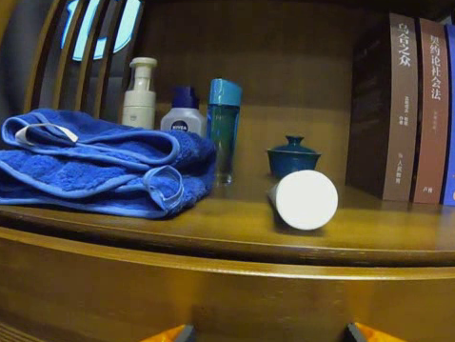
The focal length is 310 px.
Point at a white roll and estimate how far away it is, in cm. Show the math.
Position in the image: (303, 196)
Edge pixels: (281, 216), (332, 182)
Apparent size = √((332 - 281)² + (216 - 182)²) = 61 px
Real size ≈ 3.7 cm
Distance from the camera = focal length · real size / apparent size = 310 · 3.7 / 61 = 18.8 cm
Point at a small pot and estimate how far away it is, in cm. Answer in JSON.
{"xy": [290, 158], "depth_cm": 37.6}
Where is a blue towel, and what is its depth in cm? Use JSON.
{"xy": [83, 163], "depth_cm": 18.3}
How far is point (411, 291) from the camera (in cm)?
13.4
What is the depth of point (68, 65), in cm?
27.9
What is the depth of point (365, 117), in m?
0.396
